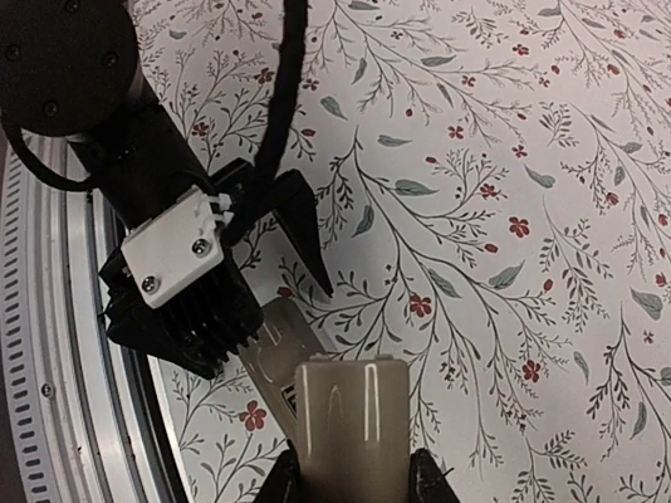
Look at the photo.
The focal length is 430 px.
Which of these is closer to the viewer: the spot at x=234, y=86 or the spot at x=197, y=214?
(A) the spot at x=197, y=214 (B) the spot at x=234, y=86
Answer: A
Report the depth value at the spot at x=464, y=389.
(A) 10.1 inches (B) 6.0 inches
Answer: A
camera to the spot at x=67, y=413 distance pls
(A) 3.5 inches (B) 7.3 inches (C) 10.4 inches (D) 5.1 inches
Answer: C
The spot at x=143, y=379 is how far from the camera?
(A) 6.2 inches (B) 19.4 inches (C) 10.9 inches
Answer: C
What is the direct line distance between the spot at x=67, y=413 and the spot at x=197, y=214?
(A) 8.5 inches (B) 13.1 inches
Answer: A
